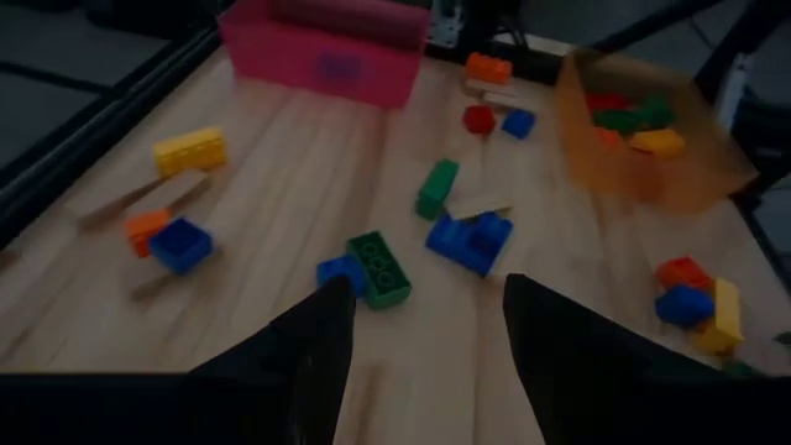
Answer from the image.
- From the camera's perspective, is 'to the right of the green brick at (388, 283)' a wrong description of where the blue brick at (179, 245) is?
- yes
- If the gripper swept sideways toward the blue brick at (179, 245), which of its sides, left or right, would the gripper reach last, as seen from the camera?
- left
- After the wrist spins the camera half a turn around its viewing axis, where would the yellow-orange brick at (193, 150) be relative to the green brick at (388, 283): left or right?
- right
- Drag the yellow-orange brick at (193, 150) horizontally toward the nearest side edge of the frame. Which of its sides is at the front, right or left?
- left
